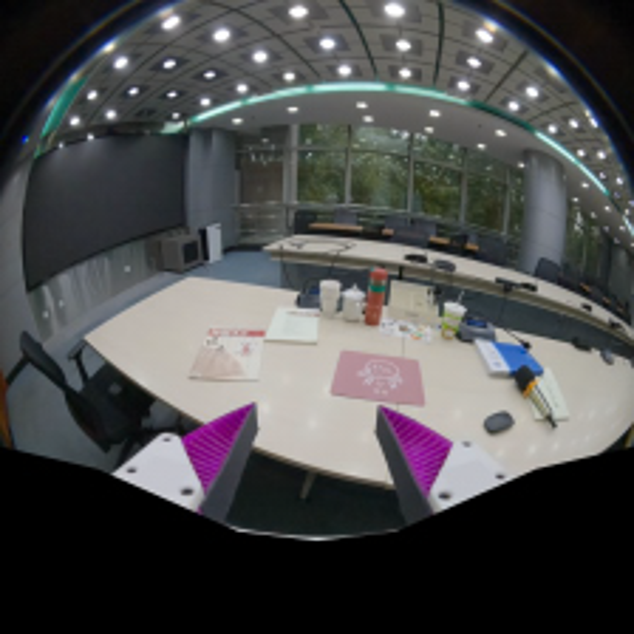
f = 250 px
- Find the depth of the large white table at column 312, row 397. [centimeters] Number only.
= 61.7
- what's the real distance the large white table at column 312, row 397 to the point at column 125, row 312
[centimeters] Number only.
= 108.0
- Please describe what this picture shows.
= The picture shows a wide-angle view of a conference room, with two gripper fingers in front of a pale table holding papers, a pink mat, a computer mouse, cups and other items.
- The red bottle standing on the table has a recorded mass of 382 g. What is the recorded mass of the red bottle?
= The recorded mass of the red bottle is 382 g.
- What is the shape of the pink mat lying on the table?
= The pink mat is rectangular.
